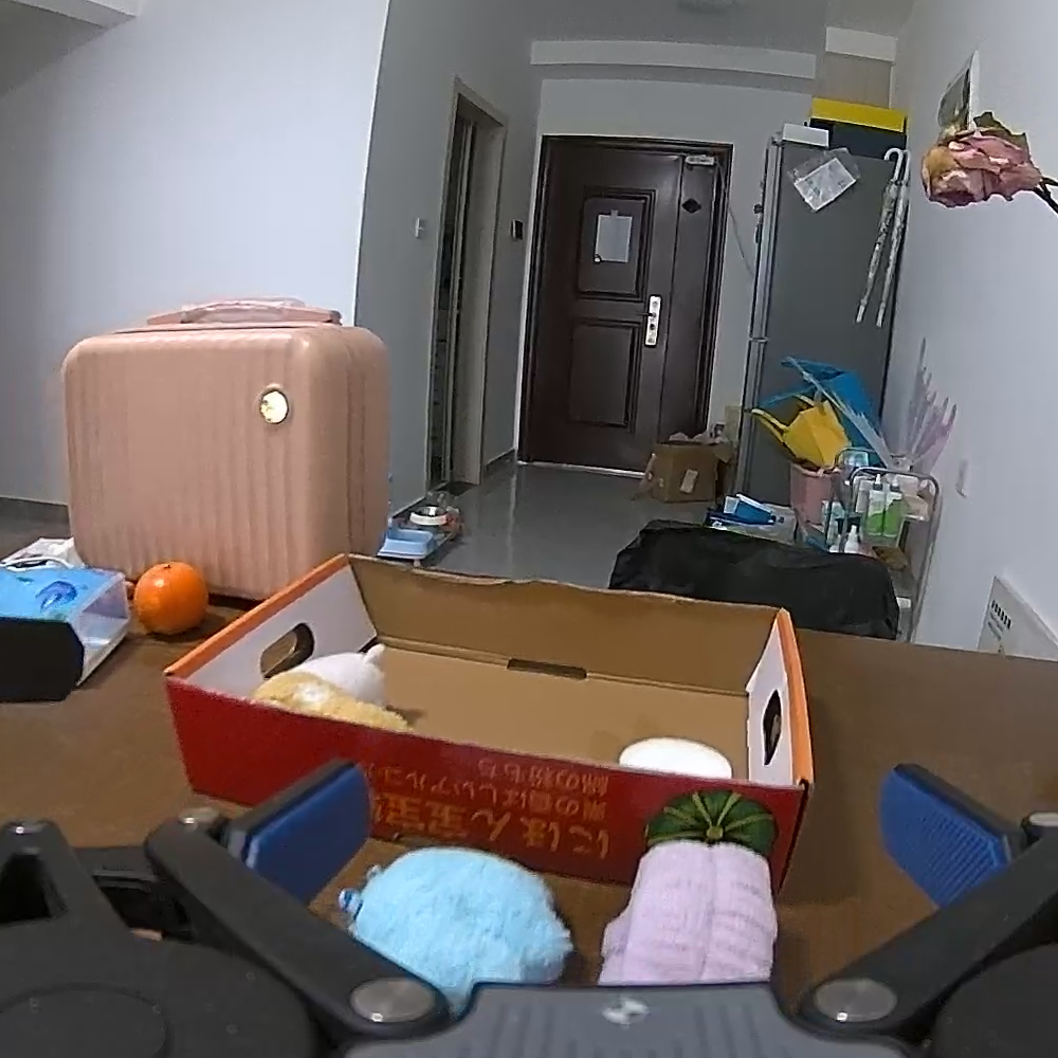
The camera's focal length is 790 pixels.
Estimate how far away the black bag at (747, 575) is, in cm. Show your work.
Actual span ≈ 47.5 cm
Opposite edges: (620, 552), (897, 604)
Span in the image = √((897 - 620)² + (604 - 552)²) = 282 px
Distance = focal length × actual span / span in the image = 790 × 47.5 / 282 = 133.1 cm
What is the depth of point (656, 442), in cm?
483.3
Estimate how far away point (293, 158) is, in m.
2.43
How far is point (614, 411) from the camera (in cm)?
479.7
